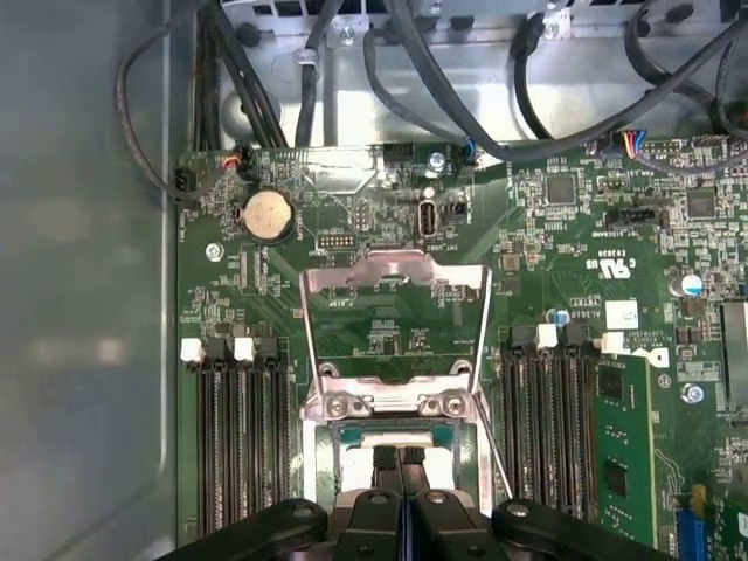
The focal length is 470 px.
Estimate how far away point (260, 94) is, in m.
0.209
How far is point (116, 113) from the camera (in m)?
0.157
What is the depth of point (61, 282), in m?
0.127
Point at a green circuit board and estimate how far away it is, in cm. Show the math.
Position in the image: (588, 239)
Opposite edges: (180, 340), (724, 353)
Span in pixels = √((724 - 180)² + (353 - 340)²) = 544 px
Physical span ≈ 21.7 cm
Depth = focal length × physical span / span in pixels = 470 × 21.7 / 544 = 18.7 cm
